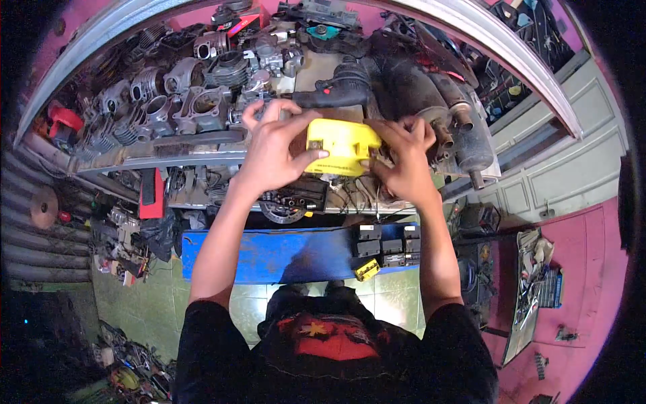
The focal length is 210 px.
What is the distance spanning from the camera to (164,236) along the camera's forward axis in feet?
3.524

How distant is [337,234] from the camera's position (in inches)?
39.81

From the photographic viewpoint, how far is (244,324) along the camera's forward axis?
125.3cm

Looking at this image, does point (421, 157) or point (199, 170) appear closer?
point (421, 157)

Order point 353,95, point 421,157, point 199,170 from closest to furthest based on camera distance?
1. point 421,157
2. point 353,95
3. point 199,170

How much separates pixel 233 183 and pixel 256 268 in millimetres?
745

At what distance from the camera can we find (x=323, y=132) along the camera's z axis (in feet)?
0.999

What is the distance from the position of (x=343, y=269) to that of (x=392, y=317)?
31.17 inches

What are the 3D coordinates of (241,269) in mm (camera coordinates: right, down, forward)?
(-382, 331, 955)

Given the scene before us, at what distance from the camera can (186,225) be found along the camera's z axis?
3.851 feet

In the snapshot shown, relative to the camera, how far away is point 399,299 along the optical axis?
141.4 centimetres

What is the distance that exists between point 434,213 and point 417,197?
4.4cm

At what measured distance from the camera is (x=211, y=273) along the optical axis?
11.67 inches

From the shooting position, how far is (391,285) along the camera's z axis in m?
1.453

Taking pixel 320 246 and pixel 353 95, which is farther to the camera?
pixel 320 246

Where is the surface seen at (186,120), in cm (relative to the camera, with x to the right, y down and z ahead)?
(-29.6, -18.5, 37.3)

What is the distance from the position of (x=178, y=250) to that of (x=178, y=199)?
19.32 inches

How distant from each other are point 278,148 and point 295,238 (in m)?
0.735

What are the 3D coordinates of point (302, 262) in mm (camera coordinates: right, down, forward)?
(-73, 282, 963)

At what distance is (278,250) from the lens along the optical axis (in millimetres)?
946

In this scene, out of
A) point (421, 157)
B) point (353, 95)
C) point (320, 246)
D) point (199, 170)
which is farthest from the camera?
point (320, 246)

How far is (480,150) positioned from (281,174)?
480 mm
